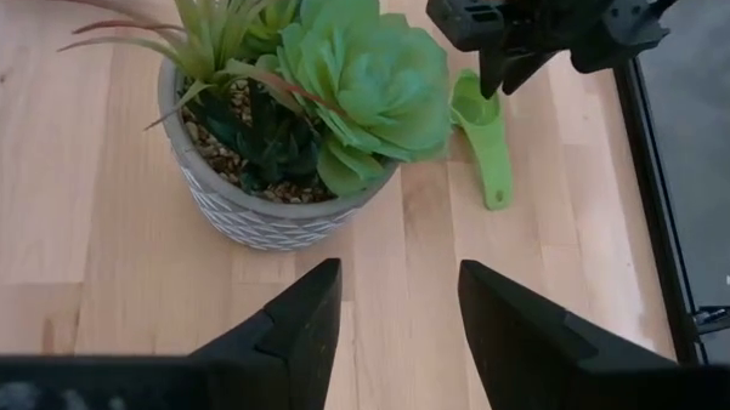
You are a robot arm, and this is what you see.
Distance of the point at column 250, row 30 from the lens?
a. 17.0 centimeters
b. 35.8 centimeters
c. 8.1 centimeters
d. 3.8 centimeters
a. 17.0 centimeters

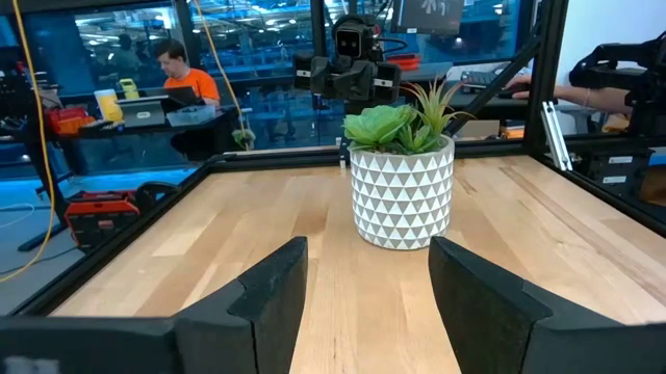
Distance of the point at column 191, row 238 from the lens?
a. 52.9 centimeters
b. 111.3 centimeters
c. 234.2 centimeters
a. 52.9 centimeters

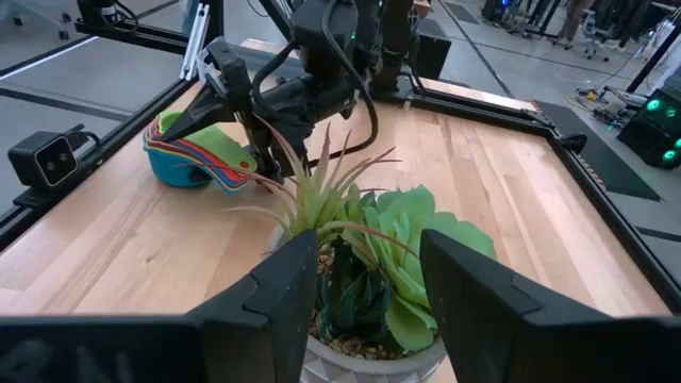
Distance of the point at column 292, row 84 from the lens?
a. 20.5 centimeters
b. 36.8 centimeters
b. 36.8 centimeters

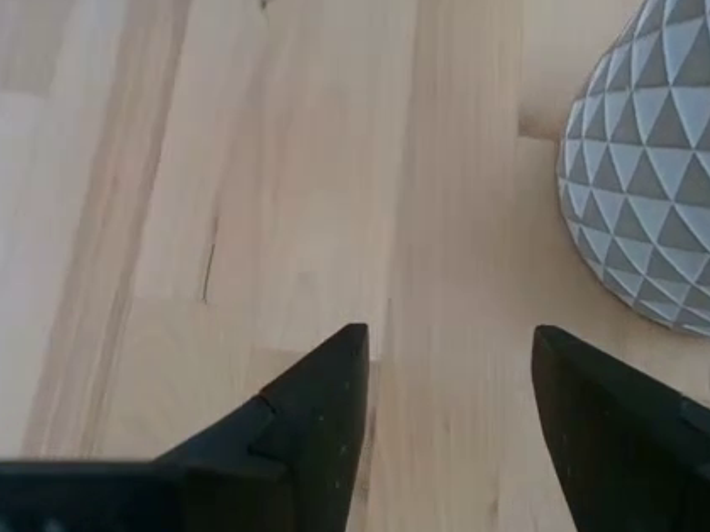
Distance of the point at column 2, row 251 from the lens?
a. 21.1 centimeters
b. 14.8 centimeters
a. 21.1 centimeters

